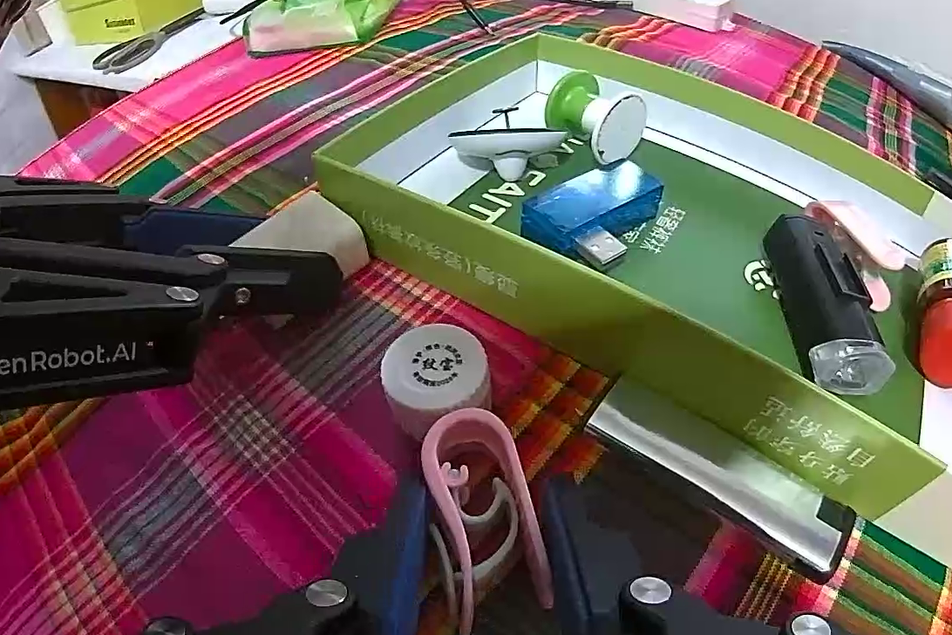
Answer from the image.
### A pointer held at the black torch should indicate the pink clip. Which way in the image does it aim horizontally, left or right?
left

### Suppose the image were accidentally flipped horizontally. Would the black torch then show up to the right or left of the pink clip?
left

### After applying np.flipud to the image, which would appear higher, the blue USB reader or the black torch?
the black torch

